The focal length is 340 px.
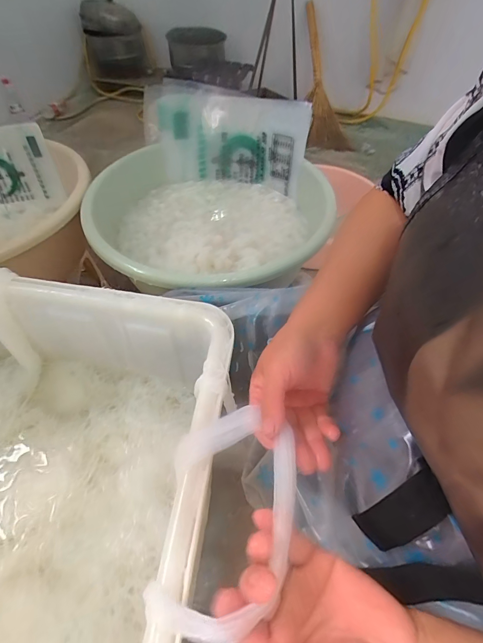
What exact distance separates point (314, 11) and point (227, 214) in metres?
1.43

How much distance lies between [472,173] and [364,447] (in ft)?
0.71

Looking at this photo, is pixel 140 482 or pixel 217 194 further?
pixel 217 194

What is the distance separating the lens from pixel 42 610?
1.280 feet

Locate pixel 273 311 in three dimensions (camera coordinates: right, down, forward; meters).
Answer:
(0.043, -0.014, 0.450)

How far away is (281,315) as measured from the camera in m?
0.45

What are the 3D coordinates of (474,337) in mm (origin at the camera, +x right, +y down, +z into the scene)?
(123, 9, 177)

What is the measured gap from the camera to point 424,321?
0.737 feet

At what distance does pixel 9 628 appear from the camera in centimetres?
38.4

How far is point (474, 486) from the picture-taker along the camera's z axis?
0.614 ft

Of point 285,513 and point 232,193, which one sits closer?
point 285,513

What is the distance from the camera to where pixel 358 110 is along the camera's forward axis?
70.75 inches

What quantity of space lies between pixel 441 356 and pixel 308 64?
6.581 ft

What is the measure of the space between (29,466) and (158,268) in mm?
348

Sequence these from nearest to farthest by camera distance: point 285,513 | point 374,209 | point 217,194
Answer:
1. point 285,513
2. point 374,209
3. point 217,194

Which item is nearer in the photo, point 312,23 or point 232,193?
point 232,193

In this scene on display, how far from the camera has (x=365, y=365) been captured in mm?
318

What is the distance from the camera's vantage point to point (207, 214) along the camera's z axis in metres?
0.76

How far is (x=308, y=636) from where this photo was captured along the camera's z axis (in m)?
0.21

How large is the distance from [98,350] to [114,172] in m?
0.41

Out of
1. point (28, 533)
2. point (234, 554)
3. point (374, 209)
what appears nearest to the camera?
point (374, 209)

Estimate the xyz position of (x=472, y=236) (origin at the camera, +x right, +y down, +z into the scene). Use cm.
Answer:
(13.6, -5.0, 19.7)

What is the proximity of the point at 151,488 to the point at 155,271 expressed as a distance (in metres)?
0.33
